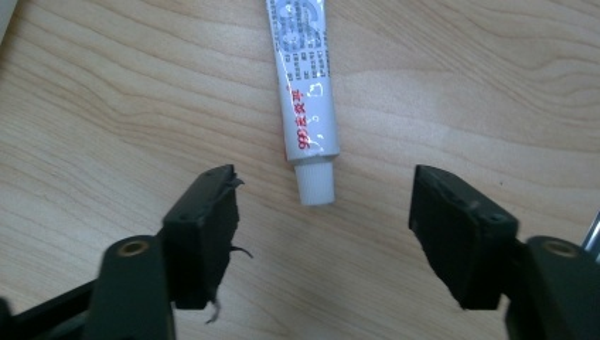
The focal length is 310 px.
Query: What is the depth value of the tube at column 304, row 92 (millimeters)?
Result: That's 112 mm.
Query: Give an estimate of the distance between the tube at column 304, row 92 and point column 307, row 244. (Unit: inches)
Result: It's about 2.5 in.
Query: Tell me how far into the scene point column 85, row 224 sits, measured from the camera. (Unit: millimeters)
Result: Somewhere near 131 mm.
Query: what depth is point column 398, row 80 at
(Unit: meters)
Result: It's roughly 0.130 m from the lens.
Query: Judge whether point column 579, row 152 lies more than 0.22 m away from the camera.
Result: nope
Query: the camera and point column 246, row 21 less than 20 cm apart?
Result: yep
